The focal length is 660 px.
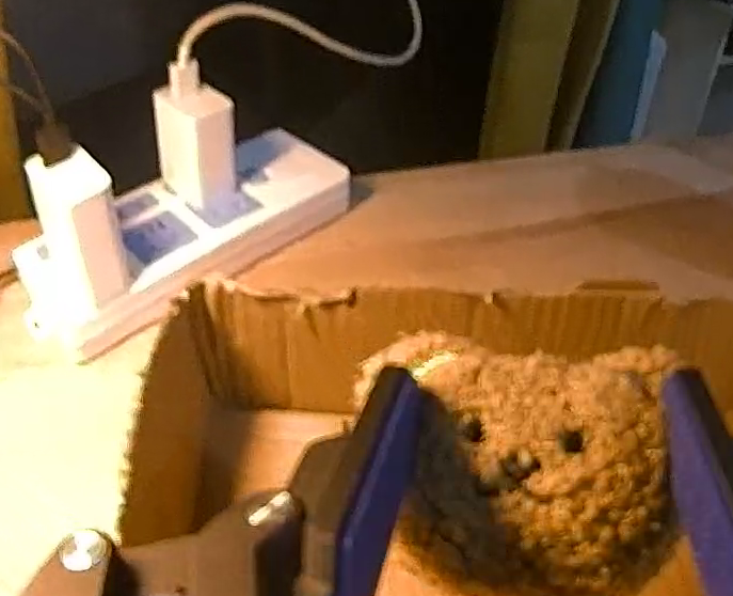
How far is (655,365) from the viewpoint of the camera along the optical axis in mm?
117

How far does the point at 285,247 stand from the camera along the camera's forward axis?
0.362m

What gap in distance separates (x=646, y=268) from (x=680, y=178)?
0.400 feet

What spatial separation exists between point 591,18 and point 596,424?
88.6 cm

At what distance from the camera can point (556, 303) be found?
233 millimetres

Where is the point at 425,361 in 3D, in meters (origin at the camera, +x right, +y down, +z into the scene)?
(0.011, 0.012, 0.127)

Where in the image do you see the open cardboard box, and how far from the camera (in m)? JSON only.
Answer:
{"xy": [263, 344], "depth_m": 0.249}

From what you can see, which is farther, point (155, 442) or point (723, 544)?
point (155, 442)

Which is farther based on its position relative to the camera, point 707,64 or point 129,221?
point 707,64

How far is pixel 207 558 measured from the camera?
2.88 inches

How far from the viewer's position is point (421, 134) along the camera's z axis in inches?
40.03

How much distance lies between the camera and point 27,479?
0.244m

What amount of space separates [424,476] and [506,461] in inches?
0.59

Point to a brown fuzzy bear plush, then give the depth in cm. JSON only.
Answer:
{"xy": [540, 474], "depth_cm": 10.7}

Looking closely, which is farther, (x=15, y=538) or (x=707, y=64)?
(x=707, y=64)

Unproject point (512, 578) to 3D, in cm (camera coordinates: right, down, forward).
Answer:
(2.3, 4.9, 10.5)

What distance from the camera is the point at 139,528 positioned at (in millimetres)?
179

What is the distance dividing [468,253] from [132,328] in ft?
0.615

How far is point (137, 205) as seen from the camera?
338 mm
